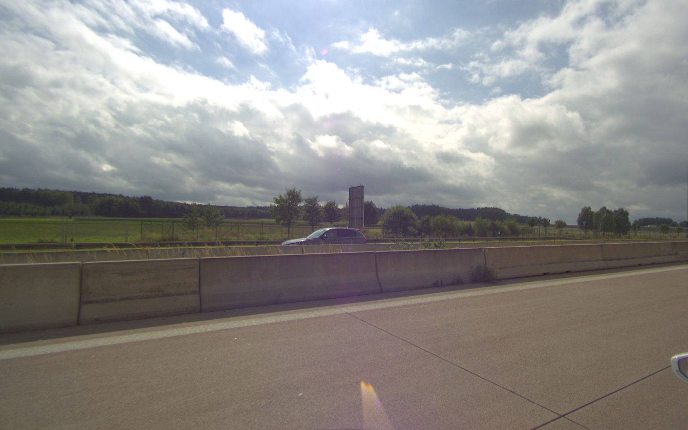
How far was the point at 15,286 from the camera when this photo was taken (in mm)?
4613

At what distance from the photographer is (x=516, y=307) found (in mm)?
6049

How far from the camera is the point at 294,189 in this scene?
56739 mm

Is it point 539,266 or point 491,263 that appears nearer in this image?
point 491,263

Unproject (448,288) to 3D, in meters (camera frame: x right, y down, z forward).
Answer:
(2.22, 1.48, 7.68)

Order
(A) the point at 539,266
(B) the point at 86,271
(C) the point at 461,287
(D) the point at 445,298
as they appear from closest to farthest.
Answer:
(B) the point at 86,271 < (D) the point at 445,298 < (C) the point at 461,287 < (A) the point at 539,266

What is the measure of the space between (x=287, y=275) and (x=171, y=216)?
29.4m

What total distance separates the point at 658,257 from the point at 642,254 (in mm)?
1261

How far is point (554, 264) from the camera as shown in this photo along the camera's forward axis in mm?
10742

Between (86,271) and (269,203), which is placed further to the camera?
(269,203)

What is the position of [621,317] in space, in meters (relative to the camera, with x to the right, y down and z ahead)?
(4.33, 1.51, 5.55)

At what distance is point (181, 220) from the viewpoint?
4662cm

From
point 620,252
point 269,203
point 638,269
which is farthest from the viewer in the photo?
point 269,203

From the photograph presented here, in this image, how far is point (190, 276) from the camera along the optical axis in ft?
18.7

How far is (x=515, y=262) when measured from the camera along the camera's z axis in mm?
9903

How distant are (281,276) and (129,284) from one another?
2372mm

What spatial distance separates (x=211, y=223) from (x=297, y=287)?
46728mm

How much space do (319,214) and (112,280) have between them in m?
55.5

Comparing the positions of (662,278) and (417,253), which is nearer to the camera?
(417,253)

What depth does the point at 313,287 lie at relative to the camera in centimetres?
668

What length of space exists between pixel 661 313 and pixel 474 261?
12.0 ft

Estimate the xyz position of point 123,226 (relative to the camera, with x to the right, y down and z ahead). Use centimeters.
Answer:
(-1886, 71, 2987)

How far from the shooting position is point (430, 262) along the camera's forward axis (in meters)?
8.36
